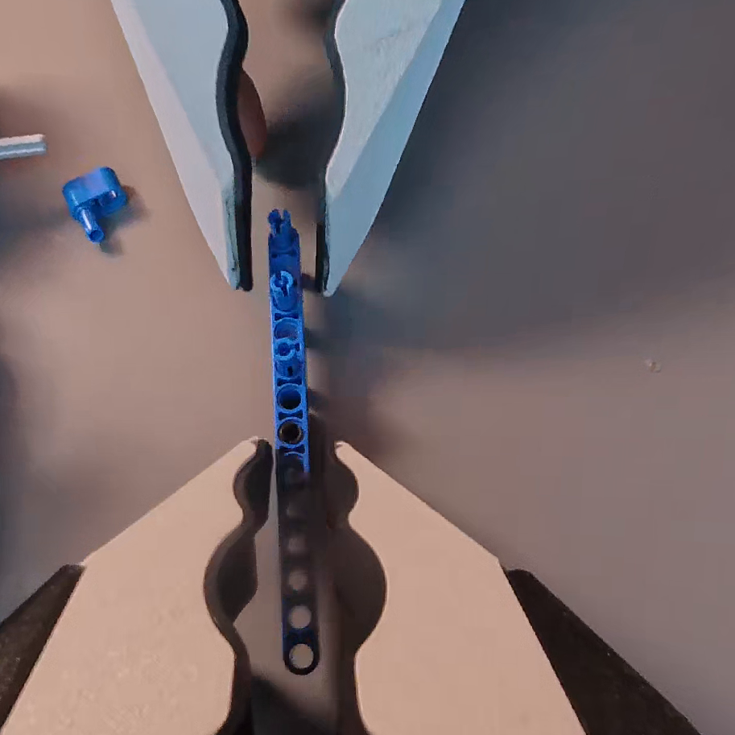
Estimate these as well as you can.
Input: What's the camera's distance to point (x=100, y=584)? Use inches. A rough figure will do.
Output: 3 inches
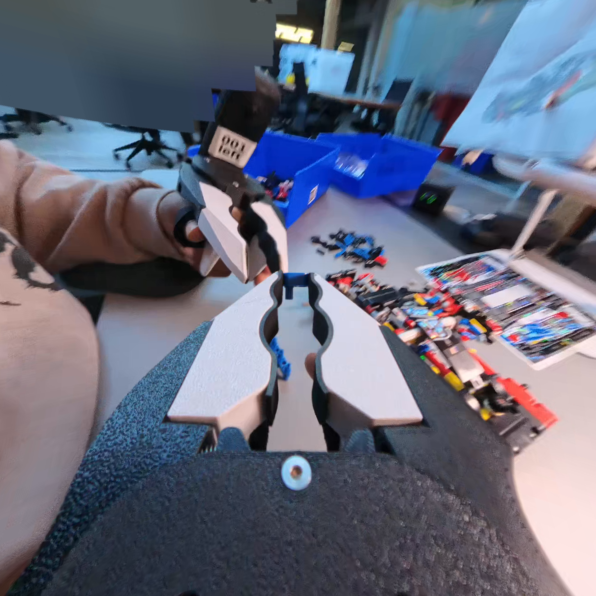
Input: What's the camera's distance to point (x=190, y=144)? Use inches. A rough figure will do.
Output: 117 inches
